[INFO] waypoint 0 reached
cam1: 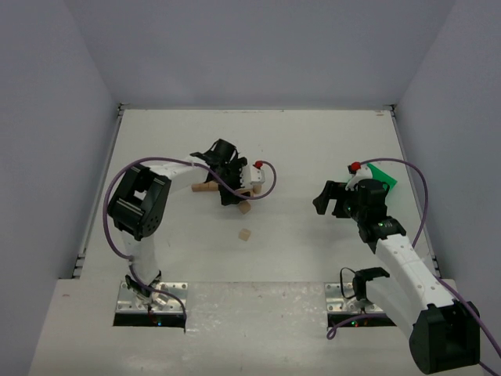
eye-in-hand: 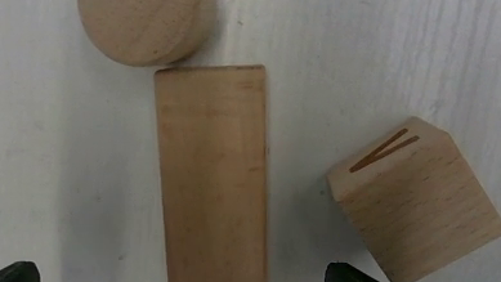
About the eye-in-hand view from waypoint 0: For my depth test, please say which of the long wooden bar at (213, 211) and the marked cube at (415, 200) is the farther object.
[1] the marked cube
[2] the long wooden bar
2
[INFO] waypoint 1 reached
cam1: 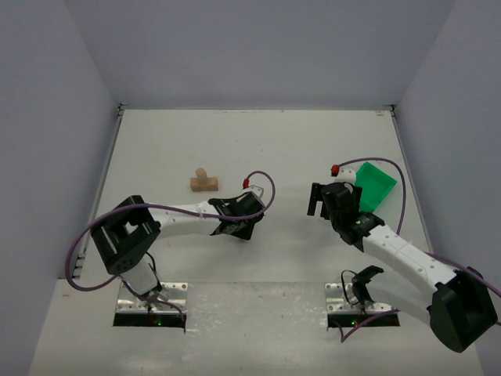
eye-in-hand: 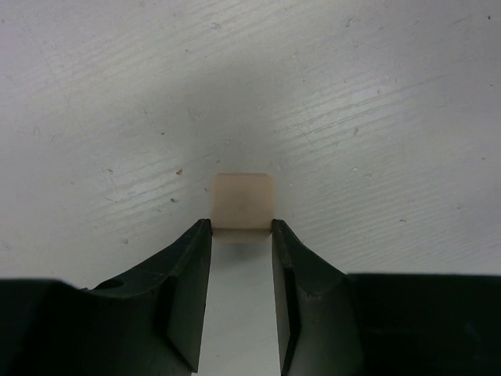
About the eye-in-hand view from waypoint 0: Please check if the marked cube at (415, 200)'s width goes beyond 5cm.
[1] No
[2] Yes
1
